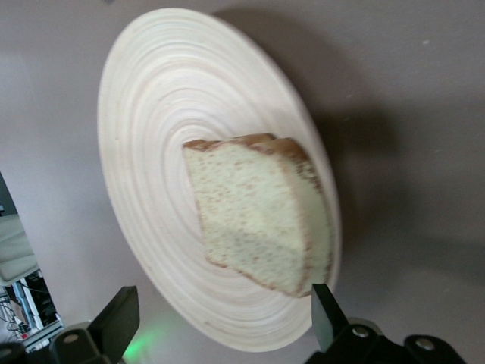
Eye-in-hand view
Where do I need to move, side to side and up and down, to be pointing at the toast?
Translate 1.8 centimetres right and 2.9 centimetres up.
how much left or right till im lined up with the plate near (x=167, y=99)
For the plate: 5.9 centimetres left.
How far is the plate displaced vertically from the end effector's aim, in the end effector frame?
It's 12.4 centimetres up.
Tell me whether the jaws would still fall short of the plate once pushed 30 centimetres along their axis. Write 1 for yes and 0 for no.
0
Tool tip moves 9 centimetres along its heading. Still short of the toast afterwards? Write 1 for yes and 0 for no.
0
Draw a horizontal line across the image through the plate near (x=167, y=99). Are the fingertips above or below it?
In the image, the fingertips are below the plate near (x=167, y=99).
